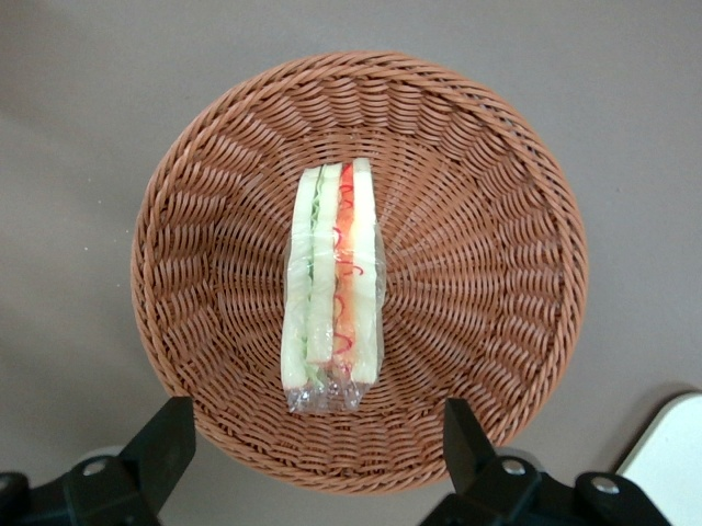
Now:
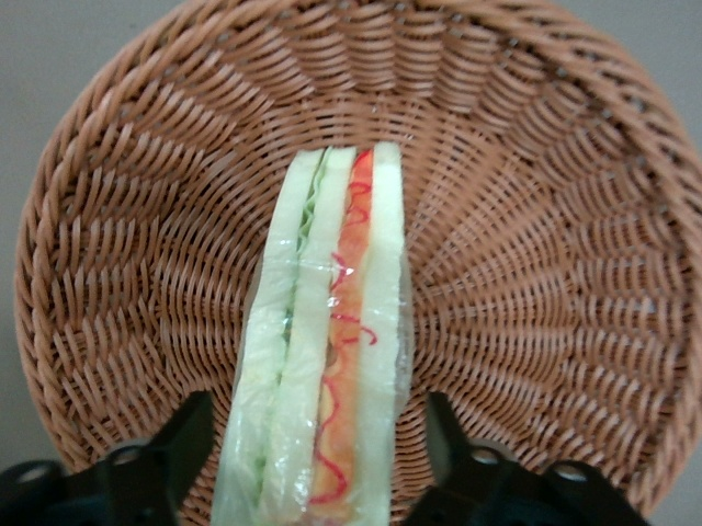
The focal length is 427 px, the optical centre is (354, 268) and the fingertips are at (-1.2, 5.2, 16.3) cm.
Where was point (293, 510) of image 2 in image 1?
[325, 357]
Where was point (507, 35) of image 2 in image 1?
[424, 89]
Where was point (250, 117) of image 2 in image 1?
[271, 150]
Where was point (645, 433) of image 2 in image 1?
[549, 331]
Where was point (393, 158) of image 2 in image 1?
[365, 167]
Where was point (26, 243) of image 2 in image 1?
[138, 242]
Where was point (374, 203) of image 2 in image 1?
[356, 196]
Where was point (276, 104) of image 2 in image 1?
[287, 140]
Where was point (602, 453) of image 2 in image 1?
[527, 351]
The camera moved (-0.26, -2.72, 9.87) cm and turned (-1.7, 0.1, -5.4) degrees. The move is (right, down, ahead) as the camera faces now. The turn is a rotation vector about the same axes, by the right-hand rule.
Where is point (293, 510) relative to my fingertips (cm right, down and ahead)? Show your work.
In image 1: (325, 357)
Lens distortion: small
Without the rotation = (325, 357) rotated by (1.7, -0.1, 5.4) degrees = (317, 341)
Shift in y = 341 - 510 = -169 px
Pixels from centre = 341 - 268 = 73 px
Depth = (focal length * move down - pixels from centre * move ahead) / shift = (427 * (-2.72) - 73 * 9.87) / (-169) = (-1161.44 - 720.51) / (-169) = -1881.95 / (-169) = 11.1 cm
Right of the camera = (x - centre x) * depth / focal length = (293 - 354) * 11.1 / 427 = -1.6 cm
Down from the camera = (y - centre y) * depth / focal length = (510 - 268) * 11.1 / 427 = 6.3 cm
Offset = (right, down, depth) - fingertips = (-1.6, 6.3, 11.1) - (-1.2, 5.2, 16.3) = (-0.4, 1.1, -5.2) cm
Is that point where the fingertips would close? no
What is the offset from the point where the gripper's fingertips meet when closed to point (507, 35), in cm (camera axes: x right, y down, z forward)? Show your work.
In image 1: (424, 89)
Lens distortion: small
Without the rotation = (424, 89) rotated by (1.7, -0.1, 5.4) degrees = (441, 81)
Shift in x = 441 - 507 = -66 px
Pixels from centre = 441 - 354 = 87 px
Depth = (focal length * move right - pixels from centre * move ahead) / shift = (427 * (-0.26) - 87 * 9.87) / (-66) = (-111.02 - 858.69) / (-66) = -969.71 / (-66) = 14.7 cm
Right of the camera = (x - centre x) * depth / focal length = (507 - 354) * 14.7 / 427 = 5.3 cm
Down from the camera = (y - centre y) * depth / focal length = (35 - 268) * 14.7 / 427 = -8.0 cm
Offset = (right, down, depth) - fingertips = (5.3, -8.0, 14.7) - (-1.2, 5.2, 16.3) = (6.5, -13.2, -1.6) cm
Is that point where the fingertips would close? no
